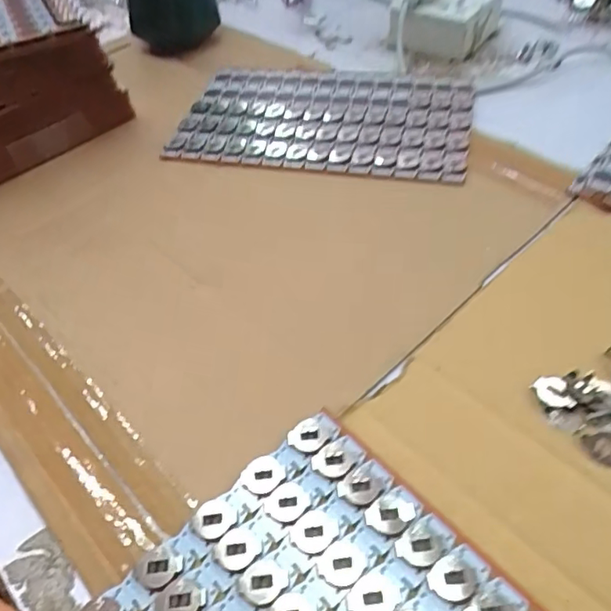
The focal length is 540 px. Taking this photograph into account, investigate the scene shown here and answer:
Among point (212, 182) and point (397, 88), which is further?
point (397, 88)

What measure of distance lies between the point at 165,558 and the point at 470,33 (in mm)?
510

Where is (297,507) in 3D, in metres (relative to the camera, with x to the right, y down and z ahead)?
(-0.004, 0.093, 0.251)

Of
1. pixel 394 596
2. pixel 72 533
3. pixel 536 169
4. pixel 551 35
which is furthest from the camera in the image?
pixel 551 35

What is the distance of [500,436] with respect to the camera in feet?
0.892

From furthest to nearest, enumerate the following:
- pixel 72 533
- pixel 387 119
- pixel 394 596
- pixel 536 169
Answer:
pixel 387 119, pixel 536 169, pixel 72 533, pixel 394 596

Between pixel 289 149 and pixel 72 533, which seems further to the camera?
pixel 289 149

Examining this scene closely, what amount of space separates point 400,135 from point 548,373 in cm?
24.3

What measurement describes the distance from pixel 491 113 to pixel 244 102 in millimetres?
238

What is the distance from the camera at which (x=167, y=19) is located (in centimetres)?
56.4

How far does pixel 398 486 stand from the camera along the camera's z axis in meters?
0.253

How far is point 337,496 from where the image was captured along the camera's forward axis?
0.253 metres

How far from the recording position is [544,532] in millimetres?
241

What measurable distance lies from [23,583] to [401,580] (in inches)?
6.68

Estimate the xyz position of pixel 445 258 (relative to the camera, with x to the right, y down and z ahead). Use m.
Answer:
(0.094, -0.032, 0.363)

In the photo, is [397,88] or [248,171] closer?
[248,171]

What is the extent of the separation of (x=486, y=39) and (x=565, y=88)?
102 millimetres

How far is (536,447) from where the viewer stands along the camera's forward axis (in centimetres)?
26.8

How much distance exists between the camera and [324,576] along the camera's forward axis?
231 mm

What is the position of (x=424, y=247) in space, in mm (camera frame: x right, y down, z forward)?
(82, -40, 372)

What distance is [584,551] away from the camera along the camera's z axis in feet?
0.765

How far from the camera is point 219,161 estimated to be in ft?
1.469

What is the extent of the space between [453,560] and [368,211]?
0.249 metres
